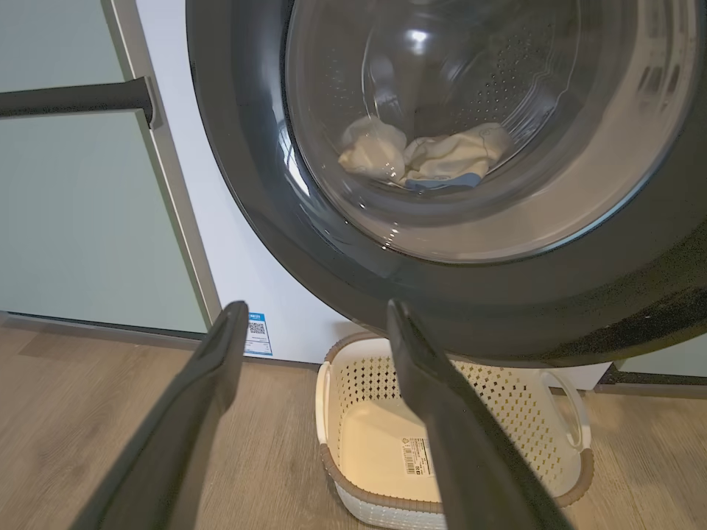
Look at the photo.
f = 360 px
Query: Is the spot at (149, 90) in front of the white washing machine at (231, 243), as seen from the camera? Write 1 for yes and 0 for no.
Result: 1
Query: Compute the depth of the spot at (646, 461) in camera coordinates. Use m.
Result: 0.550
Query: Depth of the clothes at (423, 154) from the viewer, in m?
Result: 0.518
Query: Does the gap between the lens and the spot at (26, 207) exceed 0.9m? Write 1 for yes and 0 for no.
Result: 0
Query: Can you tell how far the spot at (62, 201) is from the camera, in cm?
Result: 47.8
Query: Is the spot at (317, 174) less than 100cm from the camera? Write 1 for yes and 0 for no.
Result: 1
